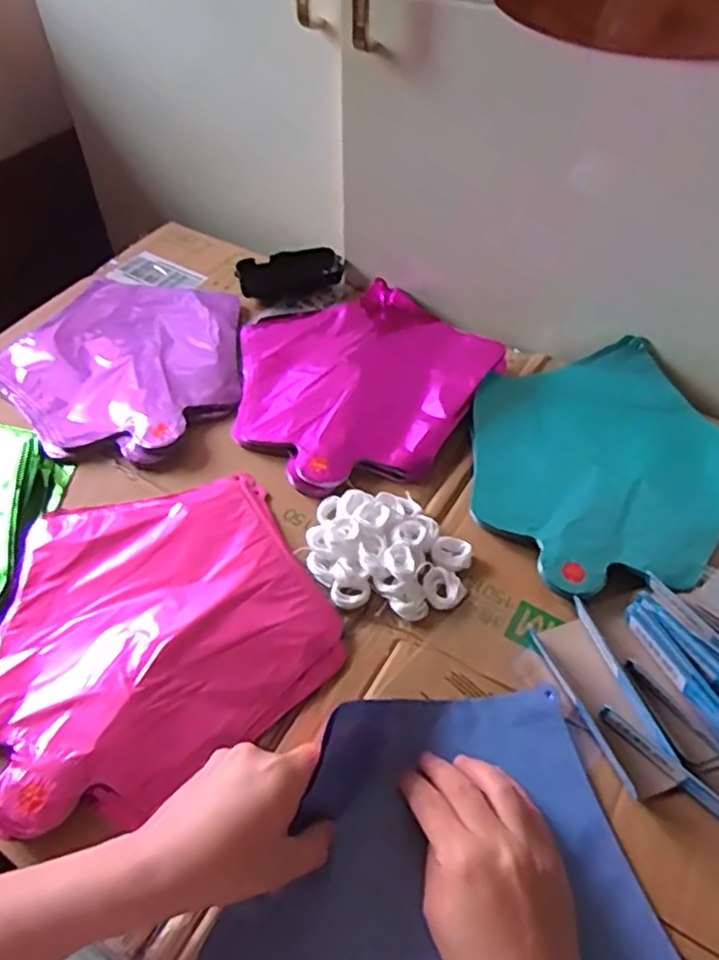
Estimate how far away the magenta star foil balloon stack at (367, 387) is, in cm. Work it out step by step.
Opposite edges: (241, 366), (505, 366)
Physical size ≈ 23.5 cm
Size in the image = 505 - 241 = 264 px
Focal length ≈ 680 px
Distance = focal length · physical size / size in the image = 680 · 23.5 / 264 = 60.5 cm
